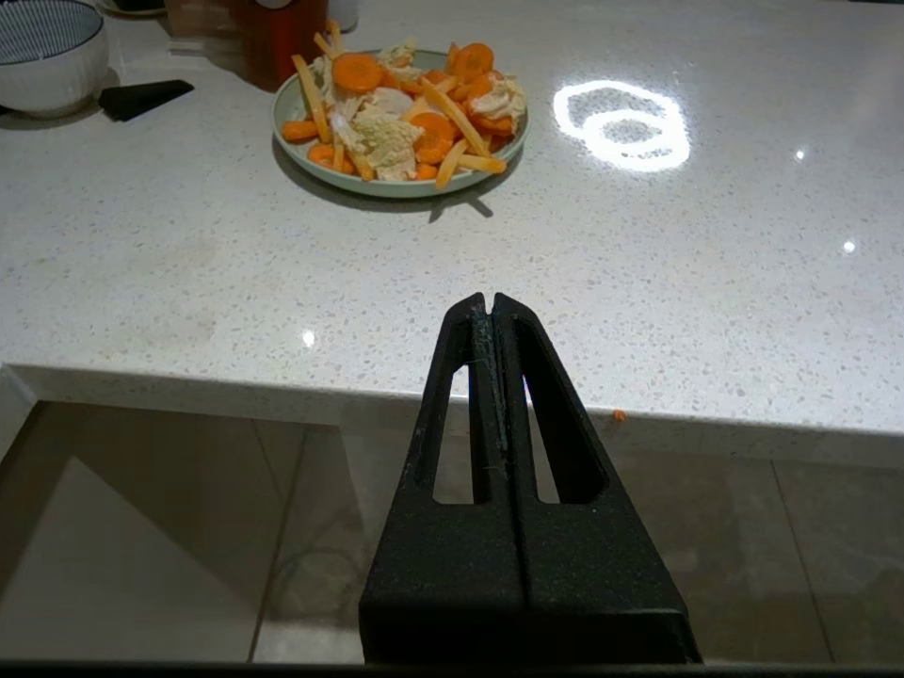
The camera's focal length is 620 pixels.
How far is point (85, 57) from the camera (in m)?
0.469
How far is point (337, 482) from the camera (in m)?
1.245
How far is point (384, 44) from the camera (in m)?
0.610
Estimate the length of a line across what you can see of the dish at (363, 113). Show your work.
Physical size ≈ 19.7 cm
Opposite edges: (275, 96), (521, 145)
Size in the image = sqrt((521 - 275)^2 + (145 - 96)^2) = 251 px
